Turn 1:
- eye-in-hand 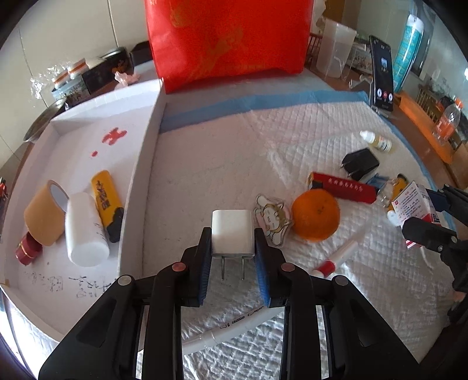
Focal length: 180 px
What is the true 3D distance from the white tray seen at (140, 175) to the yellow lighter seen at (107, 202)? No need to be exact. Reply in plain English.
They're about 4 cm apart.

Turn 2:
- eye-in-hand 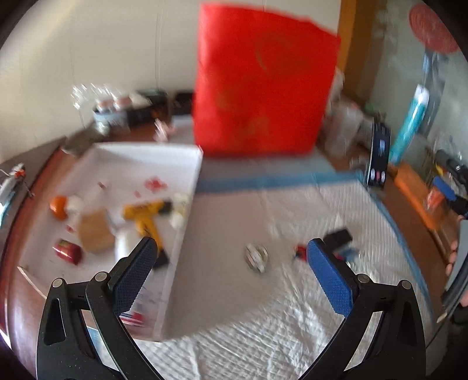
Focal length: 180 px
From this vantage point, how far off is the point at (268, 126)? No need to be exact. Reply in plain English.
The camera is 32 cm from the point at (268, 126).

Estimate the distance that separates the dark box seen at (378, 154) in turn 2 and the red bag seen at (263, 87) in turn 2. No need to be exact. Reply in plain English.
I get 31 cm.

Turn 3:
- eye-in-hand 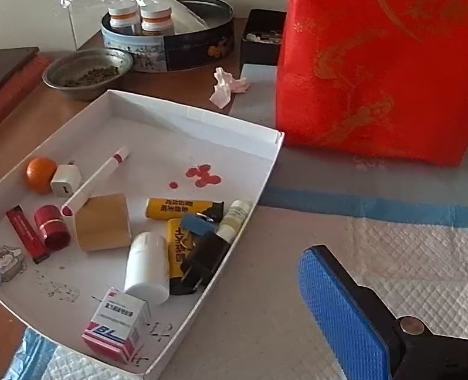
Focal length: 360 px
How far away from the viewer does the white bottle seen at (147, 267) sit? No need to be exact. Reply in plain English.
Roughly 28 cm from the viewpoint.

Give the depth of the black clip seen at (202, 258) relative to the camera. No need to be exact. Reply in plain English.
The camera is 30 cm from the black clip seen at (202, 258).

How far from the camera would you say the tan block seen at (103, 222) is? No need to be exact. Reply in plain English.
I'd estimate 30 cm.

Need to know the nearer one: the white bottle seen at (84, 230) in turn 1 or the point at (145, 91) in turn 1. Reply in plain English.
That's the white bottle seen at (84, 230) in turn 1.

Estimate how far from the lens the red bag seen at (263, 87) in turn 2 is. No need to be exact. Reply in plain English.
Depth: 26 cm.

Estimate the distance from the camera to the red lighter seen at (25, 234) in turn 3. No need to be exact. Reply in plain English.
I'd say 32 cm.

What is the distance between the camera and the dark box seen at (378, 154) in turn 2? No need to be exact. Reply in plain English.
About 32 cm.

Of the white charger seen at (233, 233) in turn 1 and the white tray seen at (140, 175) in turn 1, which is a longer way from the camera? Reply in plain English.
The white tray sits farther back.

